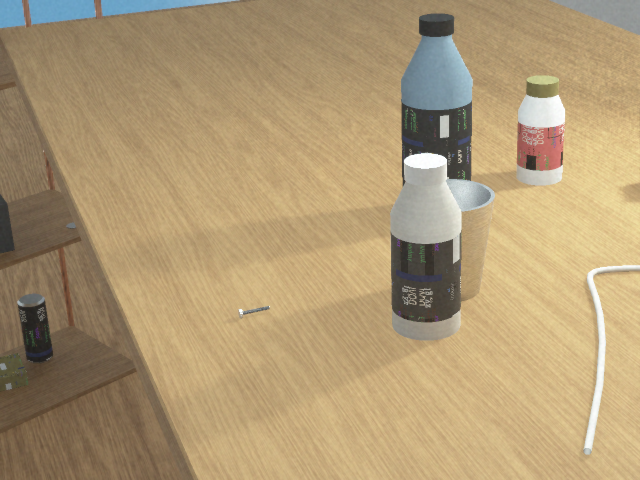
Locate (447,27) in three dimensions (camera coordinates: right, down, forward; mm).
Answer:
(107, -179, 990)

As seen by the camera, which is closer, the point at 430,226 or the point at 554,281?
the point at 430,226

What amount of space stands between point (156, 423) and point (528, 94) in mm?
1250

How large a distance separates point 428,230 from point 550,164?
33.4 centimetres

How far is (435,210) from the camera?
817 millimetres

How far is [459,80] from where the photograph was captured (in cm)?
99.8

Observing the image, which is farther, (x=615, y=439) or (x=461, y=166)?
(x=461, y=166)

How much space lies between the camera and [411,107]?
3.315 ft

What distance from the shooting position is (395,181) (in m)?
1.146

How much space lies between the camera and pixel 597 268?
3.084ft

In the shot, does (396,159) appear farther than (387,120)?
No

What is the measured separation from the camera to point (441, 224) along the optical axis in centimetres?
81.8

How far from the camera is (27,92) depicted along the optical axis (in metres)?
1.478

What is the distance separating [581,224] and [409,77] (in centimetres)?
20.0

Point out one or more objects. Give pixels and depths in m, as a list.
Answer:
- bottle (426,252): 0.825 m

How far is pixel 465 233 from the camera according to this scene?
0.876 m

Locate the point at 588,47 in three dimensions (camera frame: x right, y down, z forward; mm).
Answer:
(357, -256, 1564)

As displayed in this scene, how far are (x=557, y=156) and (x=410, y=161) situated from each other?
0.333 metres
